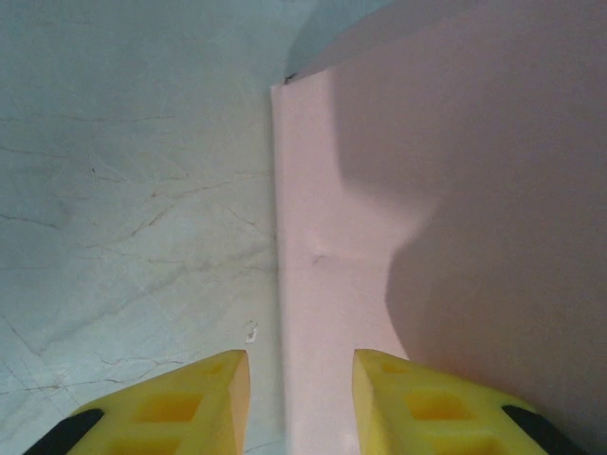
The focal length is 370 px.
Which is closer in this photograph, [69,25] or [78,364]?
[69,25]

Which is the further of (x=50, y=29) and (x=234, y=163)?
(x=234, y=163)

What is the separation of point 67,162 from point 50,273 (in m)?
0.044

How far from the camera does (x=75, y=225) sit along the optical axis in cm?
14.7

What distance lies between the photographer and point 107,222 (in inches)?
6.02

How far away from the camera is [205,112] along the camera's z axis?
165 mm

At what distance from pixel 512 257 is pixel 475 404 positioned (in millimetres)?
27

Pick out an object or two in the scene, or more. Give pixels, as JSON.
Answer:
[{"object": "paper box", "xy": [455, 190]}]

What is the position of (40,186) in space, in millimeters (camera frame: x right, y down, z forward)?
(-97, -16, 139)

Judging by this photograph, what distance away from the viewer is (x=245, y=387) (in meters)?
0.087

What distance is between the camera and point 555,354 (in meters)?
0.063

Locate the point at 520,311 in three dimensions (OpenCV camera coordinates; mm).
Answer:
(41, 15, 68)

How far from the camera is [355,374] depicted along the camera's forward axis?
8.9 cm

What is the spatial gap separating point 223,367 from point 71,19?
13.7 cm

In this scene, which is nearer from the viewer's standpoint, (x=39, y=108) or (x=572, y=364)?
(x=572, y=364)

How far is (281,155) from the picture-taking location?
0.186 meters

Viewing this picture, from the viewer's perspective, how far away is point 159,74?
153 mm

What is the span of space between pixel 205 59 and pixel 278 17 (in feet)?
0.141
